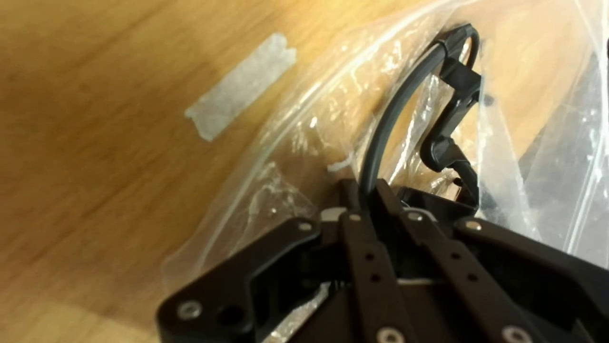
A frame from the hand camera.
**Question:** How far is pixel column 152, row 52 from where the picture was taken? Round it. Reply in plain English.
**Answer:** I'd estimate 9 centimeters.

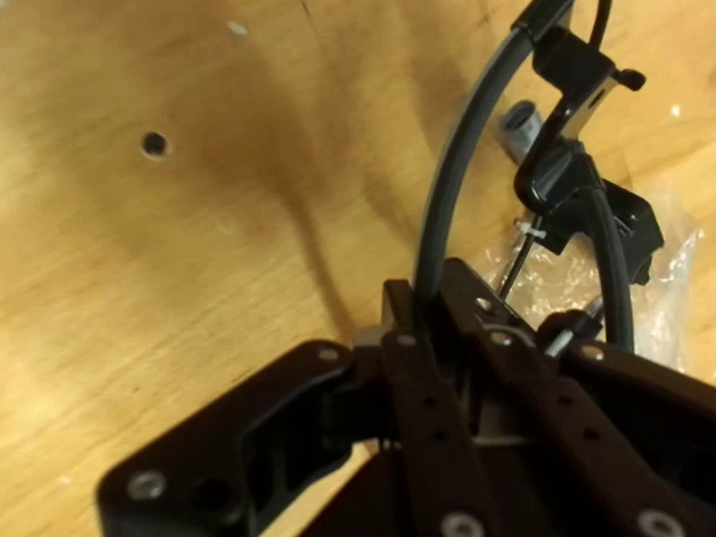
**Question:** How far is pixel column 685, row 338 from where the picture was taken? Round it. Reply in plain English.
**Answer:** I'd estimate 35 centimeters.

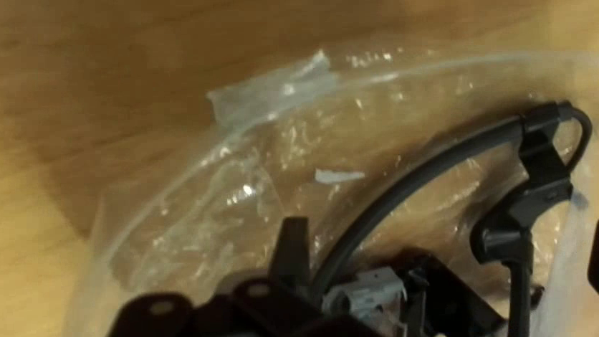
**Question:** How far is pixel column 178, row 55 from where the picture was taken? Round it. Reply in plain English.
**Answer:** I'd estimate 16 centimeters.

